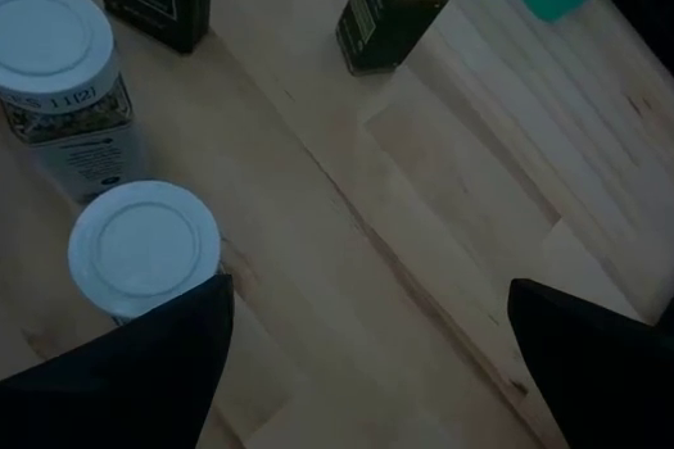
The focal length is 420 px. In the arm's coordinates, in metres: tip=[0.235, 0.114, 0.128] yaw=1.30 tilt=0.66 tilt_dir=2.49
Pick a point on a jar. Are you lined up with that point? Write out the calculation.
Jar: pixel (32, 31)
Where the gripper would land, going straight down: (288, 309)
Gap right in the image ~ -0.106 m
Gap up in the image ~ 0.085 m
Image right, in the arm's axes = (cos(yaw), sin(yaw)) = (cos(1.30), sin(1.30)) = (0.267, 0.964)
Image up, in the arm's axes = (-sin(yaw), cos(yaw)) = (-0.964, 0.267)
Move = gap right * image right + gap up * image up = -0.106 * (0.267, 0.964) + 0.085 * (-0.964, 0.267) = (-0.110, -0.079) m
Goal = tip + move = (0.235, 0.114) + (-0.110, -0.079) = (0.125, 0.035) m
Length of the move = sqrt((-0.110)**2 + (-0.079)**2) = 0.135 m
Lined up (within 0.02 m)? 0.135 >= 0.02, so no
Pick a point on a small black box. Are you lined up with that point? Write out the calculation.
Small black box: pixel (166, 12)
Where the gripper would land, going straight down: (288, 309)
Gap right in the image ~ -0.081 m
Gap up in the image ~ 0.163 m
Image right, in the arm's axes = (cos(yaw), sin(yaw)) = (cos(1.30), sin(1.30)) = (0.267, 0.964)
Image up, in the arm's axes = (-sin(yaw), cos(yaw)) = (-0.964, 0.267)
Move = gap right * image right + gap up * image up = -0.081 * (0.267, 0.964) + 0.163 * (-0.964, 0.267) = (-0.179, -0.035) m
Goal = tip + move = (0.235, 0.114) + (-0.179, -0.035) = (0.056, 0.079) m
Length of the move = sqrt((-0.179)**2 + (-0.035)**2) = 0.182 m
Lined up (within 0.02 m)? 0.182 >= 0.02, so no
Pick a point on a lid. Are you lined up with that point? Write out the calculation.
Lid: pixel (144, 244)
Where the gripper would land, going straight down: (288, 309)
Gap right in the image ~ -0.063 m
Gap up in the image ~ 0.016 m
Image right, in the arm's axes = (cos(yaw), sin(yaw)) = (cos(1.30), sin(1.30)) = (0.267, 0.964)
Image up, in the arm's axes = (-sin(yaw), cos(yaw)) = (-0.964, 0.267)
Move = gap right * image right + gap up * image up = -0.063 * (0.267, 0.964) + 0.016 * (-0.964, 0.267) = (-0.032, -0.056) m
Goal = tip + move = (0.235, 0.114) + (-0.032, -0.056) = (0.203, 0.058) m
Length of the move = sqrt((-0.032)**2 + (-0.056)**2) = 0.064 m
Lined up (within 0.02 m)? 0.064 >= 0.02, so no
